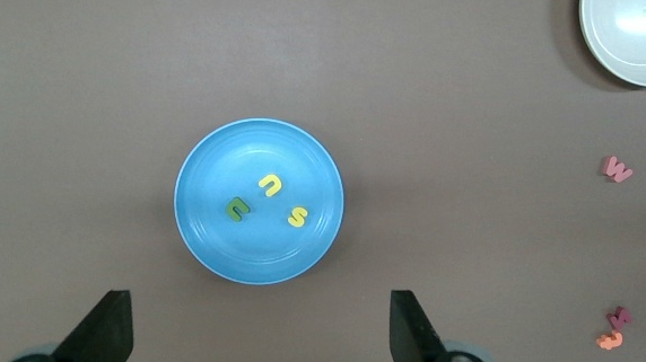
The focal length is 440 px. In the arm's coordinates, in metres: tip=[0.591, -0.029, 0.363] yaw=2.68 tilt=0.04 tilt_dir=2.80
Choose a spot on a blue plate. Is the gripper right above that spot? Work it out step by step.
Blue plate: at (268, 244)
Where the gripper would land: (269, 160)
Error right in the image ≈ -0.004 m
Error up in the image ≈ -0.102 m
Image right, in the arm's axes = (cos(yaw), sin(yaw)) = (cos(2.68), sin(2.68)) = (-0.895, 0.445)
Image up, in the arm's axes = (-sin(yaw), cos(yaw)) = (-0.445, -0.895)
Move = error right × image right + error up × image up = -0.004 × (-0.895, 0.445) + (-0.102) × (-0.445, -0.895) = (0.049, 0.090) m
Goal = tip + move = (0.591, -0.029) + (0.049, 0.090) = (0.640, 0.061) m
Distance to move = √(0.049² + 0.090²) = 0.102 m
Lined up (within 0.02 m)? 0.102 ≥ 0.02, so no
